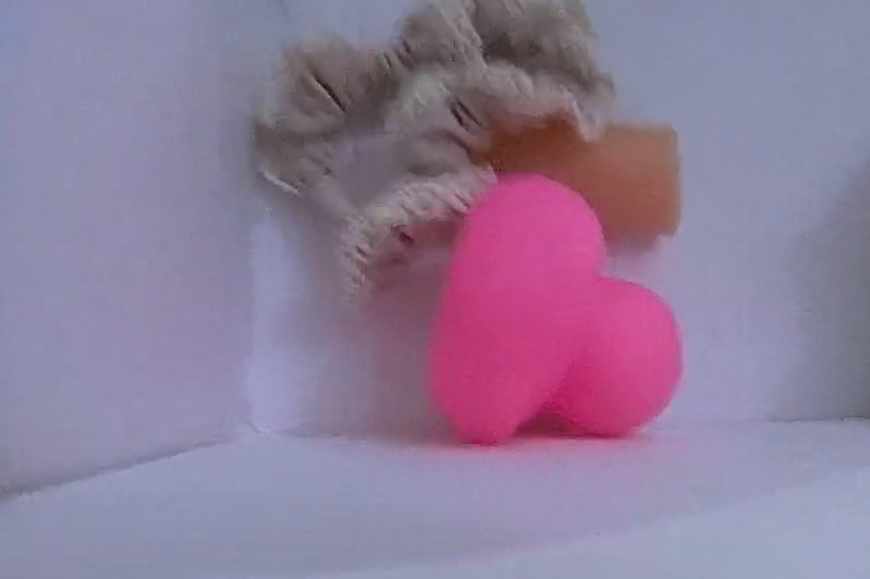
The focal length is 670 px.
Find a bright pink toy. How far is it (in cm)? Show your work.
Position in the image: (527, 256)
Edge pixels: (443, 293), (586, 331)
Size in the image = √((586 − 443)² + (331 − 293)²) = 148 px
True size ≈ 2.2 cm
Depth = focal length × true size / size in the image = 670 × 2.2 / 148 = 10.0 cm
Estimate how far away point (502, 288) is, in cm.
9.4
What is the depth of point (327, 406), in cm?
13.3
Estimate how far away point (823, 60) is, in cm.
13.1
